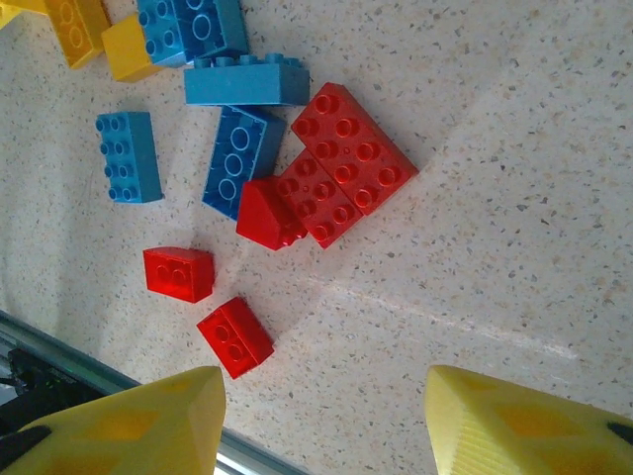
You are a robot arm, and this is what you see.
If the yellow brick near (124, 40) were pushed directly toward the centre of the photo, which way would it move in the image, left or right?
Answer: Right
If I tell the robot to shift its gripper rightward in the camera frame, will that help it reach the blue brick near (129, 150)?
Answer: No
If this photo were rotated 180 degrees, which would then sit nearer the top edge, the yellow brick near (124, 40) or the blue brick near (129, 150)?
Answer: The blue brick
